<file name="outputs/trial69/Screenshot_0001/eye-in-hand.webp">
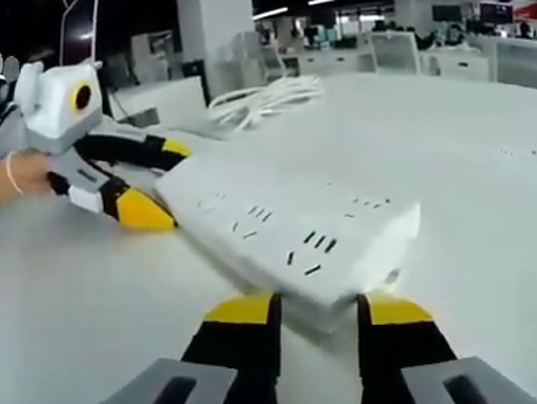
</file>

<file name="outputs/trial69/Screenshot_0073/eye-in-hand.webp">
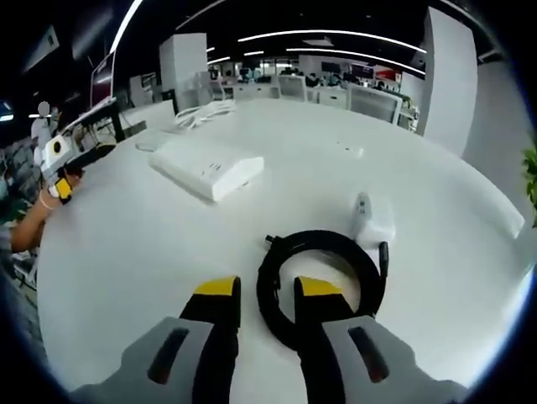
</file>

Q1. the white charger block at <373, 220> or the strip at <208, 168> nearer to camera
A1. The white charger block

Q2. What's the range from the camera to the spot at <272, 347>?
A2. Approximately 90mm

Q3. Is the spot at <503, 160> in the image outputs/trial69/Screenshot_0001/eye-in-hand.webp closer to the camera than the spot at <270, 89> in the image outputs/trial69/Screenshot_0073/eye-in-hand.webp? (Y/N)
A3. Y

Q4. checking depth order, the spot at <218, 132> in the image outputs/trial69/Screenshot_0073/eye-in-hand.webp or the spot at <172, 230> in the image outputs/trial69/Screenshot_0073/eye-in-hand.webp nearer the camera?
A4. The spot at <172, 230> in the image outputs/trial69/Screenshot_0073/eye-in-hand.webp

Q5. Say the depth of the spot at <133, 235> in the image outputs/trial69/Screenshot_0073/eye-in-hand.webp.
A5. Approximately 162mm

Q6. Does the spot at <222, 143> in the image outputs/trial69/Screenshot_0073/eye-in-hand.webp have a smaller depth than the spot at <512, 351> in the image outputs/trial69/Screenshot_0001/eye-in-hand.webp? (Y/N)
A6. N

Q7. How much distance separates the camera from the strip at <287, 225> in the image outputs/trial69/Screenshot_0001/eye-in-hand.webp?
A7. Approximately 163mm

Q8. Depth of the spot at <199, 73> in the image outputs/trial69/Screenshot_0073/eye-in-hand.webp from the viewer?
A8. Approximately 3170mm

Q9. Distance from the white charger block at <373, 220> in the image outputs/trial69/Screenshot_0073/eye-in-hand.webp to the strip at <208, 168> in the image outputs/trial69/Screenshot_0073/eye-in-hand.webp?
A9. Approximately 190mm

